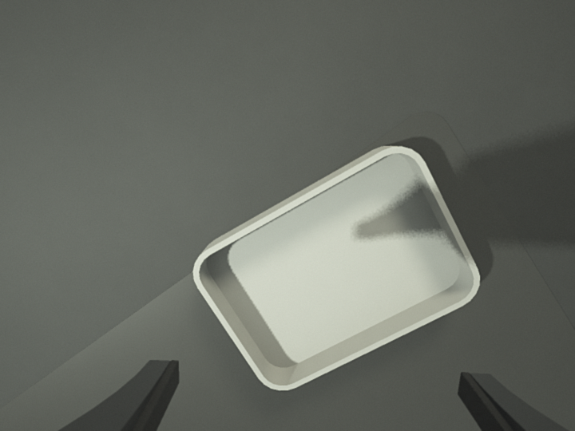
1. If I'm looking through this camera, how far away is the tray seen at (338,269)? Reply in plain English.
The depth at the tray seen at (338,269) is 176 millimetres.
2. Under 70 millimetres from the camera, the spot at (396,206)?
No
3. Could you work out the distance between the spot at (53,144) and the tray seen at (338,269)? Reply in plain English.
Between the spot at (53,144) and the tray seen at (338,269), the distance is 152 millimetres.
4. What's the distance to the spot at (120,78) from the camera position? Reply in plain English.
The depth at the spot at (120,78) is 162 millimetres.
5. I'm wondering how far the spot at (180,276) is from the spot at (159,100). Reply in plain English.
Going straight from the spot at (159,100) to the spot at (180,276) covers 88 millimetres.
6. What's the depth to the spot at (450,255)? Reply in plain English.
The distance from the camera to the spot at (450,255) is 173 millimetres.
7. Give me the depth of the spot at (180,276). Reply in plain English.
In camera coordinates, the spot at (180,276) has a depth of 182 millimetres.
